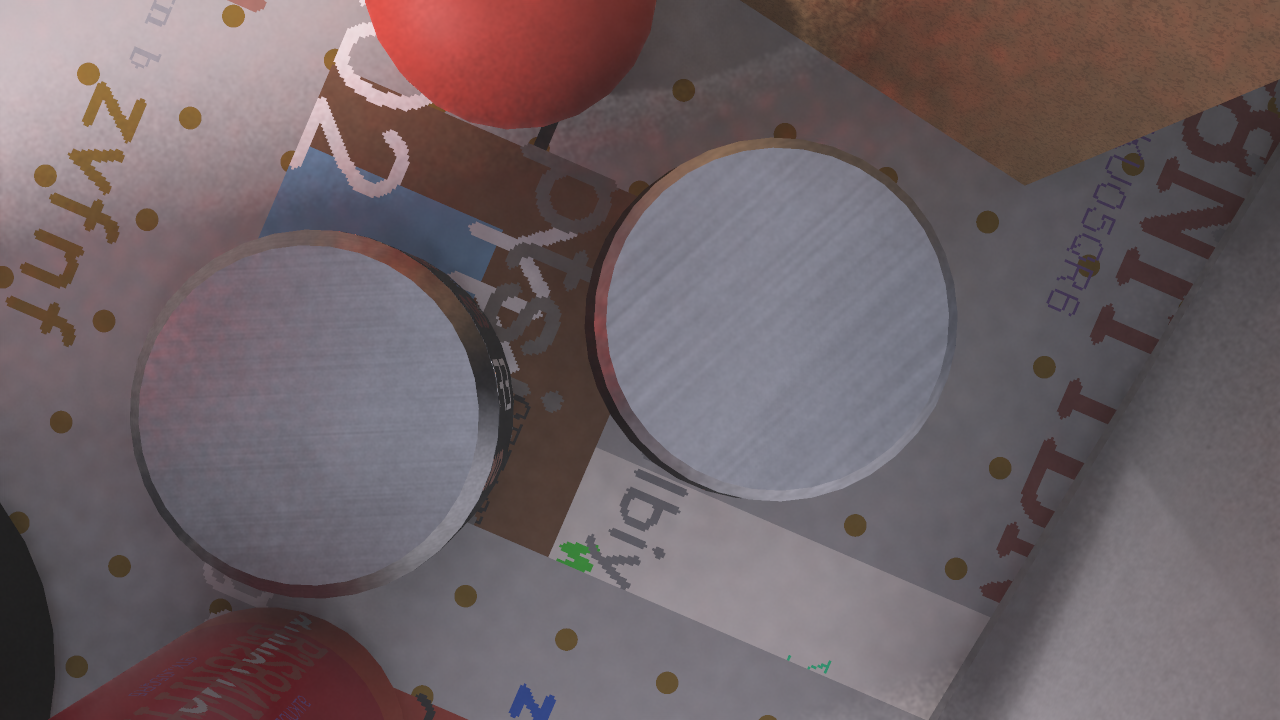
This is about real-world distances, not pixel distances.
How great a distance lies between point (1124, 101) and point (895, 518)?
0.12 meters

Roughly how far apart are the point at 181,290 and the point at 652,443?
130 millimetres

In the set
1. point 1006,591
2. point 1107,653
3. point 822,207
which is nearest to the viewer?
point 822,207

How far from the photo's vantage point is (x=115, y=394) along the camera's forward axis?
260 mm

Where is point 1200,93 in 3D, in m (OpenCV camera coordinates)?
(0.097, -0.046, 0.173)

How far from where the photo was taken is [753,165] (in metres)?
0.16

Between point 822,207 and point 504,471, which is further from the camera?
point 504,471

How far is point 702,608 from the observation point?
26.1 centimetres

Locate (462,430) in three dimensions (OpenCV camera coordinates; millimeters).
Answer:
(-40, 16, 225)

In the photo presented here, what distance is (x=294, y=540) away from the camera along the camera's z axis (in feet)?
0.74

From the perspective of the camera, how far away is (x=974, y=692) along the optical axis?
23.7cm

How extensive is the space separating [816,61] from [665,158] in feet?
0.15

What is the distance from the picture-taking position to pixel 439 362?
0.23 metres

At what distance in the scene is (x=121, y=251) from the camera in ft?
0.85

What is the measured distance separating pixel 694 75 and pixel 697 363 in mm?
126

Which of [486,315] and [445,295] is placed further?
[486,315]

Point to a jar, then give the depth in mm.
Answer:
(771, 320), 157 mm

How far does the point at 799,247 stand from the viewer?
157 mm
